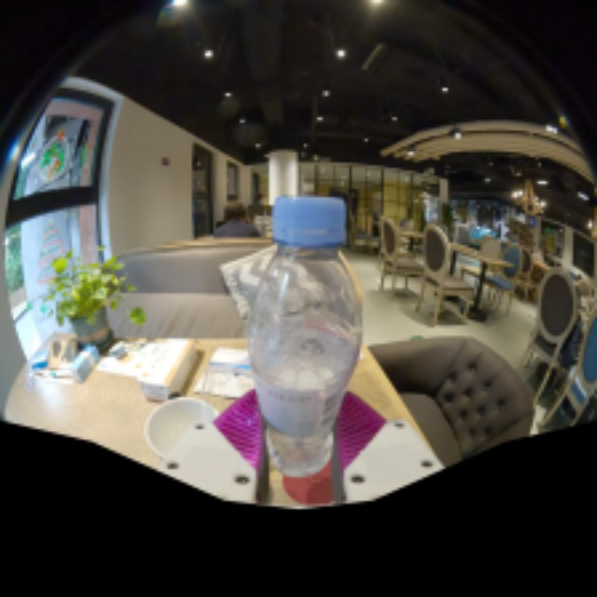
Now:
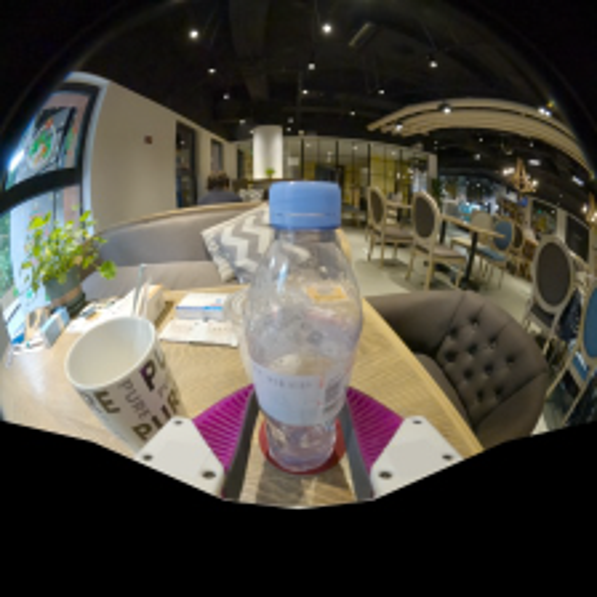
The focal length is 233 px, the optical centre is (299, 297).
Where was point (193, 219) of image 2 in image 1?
[211, 253]
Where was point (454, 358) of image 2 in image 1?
[452, 399]
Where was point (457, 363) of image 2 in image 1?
[454, 404]
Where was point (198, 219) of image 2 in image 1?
[217, 253]
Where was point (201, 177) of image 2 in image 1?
[217, 200]
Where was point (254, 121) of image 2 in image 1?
[270, 145]
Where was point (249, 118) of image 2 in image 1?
[264, 142]
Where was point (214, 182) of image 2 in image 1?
[232, 213]
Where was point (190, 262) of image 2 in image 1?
[209, 295]
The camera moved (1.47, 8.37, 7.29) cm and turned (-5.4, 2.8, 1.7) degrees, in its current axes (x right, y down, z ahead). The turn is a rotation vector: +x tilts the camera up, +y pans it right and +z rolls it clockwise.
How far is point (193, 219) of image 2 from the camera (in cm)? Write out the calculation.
In image 1: (211, 253)
Lens distortion: too large to triangulate
Depth by eye ~ 127.1 cm
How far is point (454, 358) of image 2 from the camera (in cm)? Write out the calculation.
In image 1: (452, 399)
Lens distortion: too large to triangulate
Depth by eye ~ 59.4 cm
